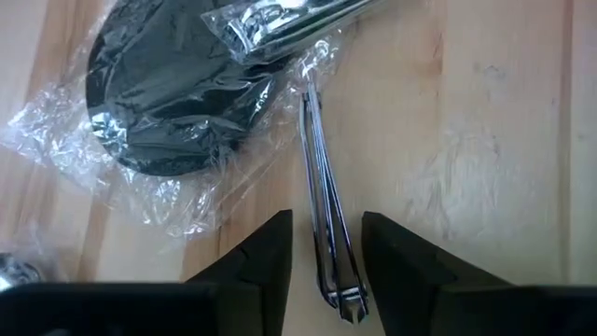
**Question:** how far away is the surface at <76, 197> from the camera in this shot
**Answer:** 123 millimeters.

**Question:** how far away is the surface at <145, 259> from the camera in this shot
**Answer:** 116 millimeters.

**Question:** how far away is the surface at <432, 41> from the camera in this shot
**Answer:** 112 millimeters.

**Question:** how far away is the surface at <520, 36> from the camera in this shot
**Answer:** 108 millimeters.

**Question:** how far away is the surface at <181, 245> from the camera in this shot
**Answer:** 115 millimeters.

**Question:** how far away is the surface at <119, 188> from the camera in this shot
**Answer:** 121 millimeters.

